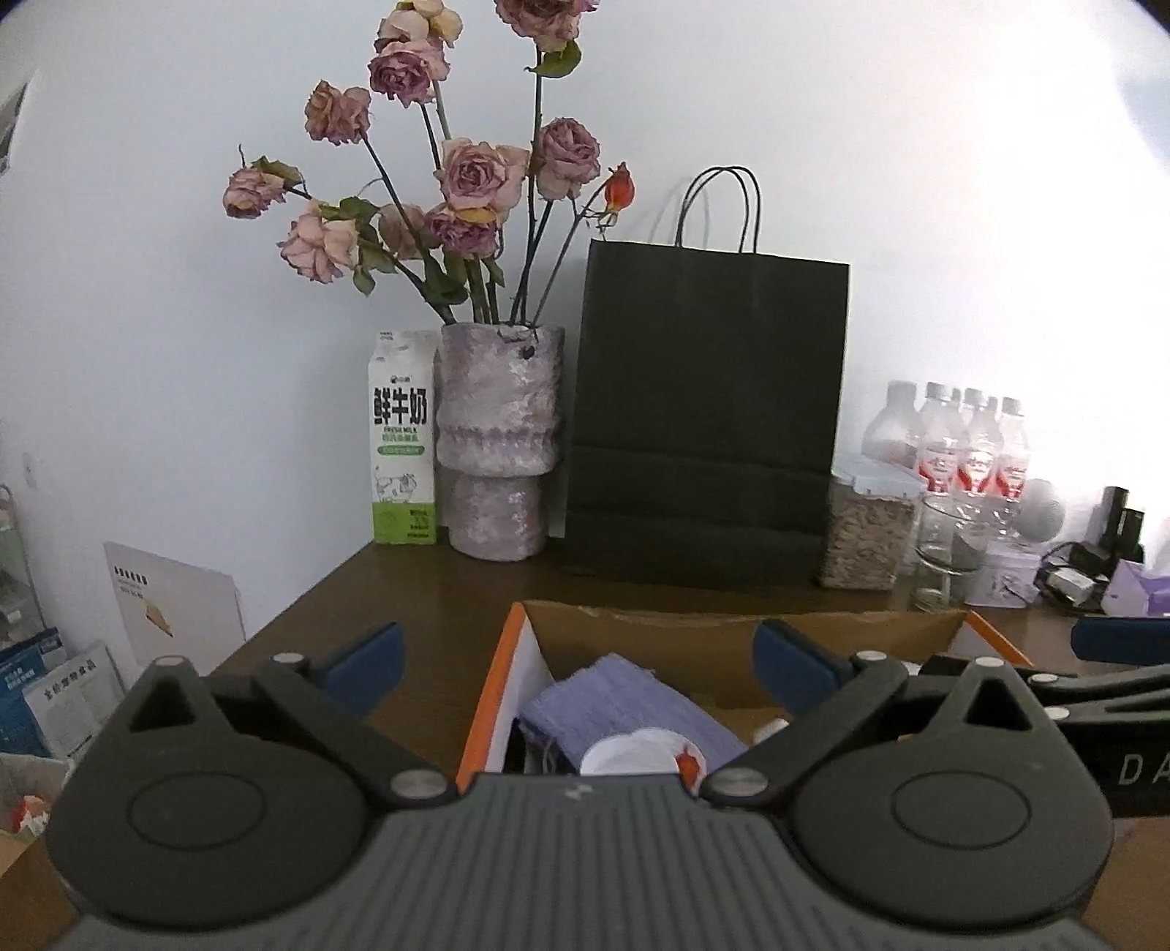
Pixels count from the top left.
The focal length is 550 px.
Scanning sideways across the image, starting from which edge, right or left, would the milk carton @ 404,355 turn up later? right
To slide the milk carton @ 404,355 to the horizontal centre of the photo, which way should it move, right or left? right
